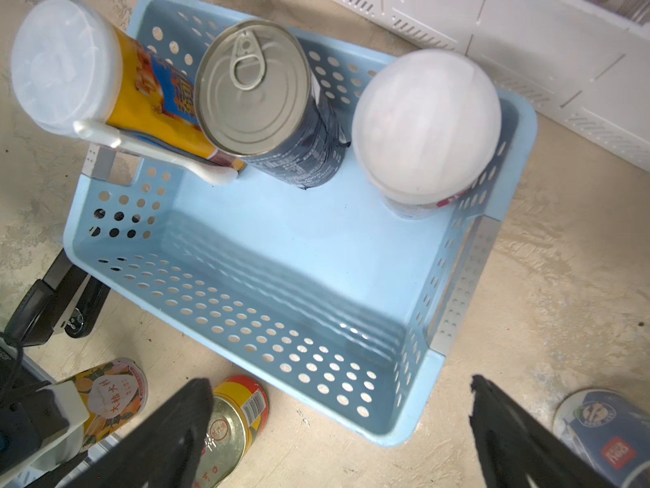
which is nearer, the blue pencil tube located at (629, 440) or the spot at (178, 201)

The blue pencil tube located at (629, 440) sits closer.

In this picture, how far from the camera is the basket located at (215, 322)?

Somewhere near 22.4 cm.

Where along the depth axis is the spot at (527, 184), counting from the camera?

The spot at (527, 184) sits about 22.0 cm away.

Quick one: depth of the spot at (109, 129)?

It's about 16.2 cm away.

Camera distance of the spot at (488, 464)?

I'd say 8.0 cm.

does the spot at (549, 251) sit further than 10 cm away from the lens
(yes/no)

Yes.

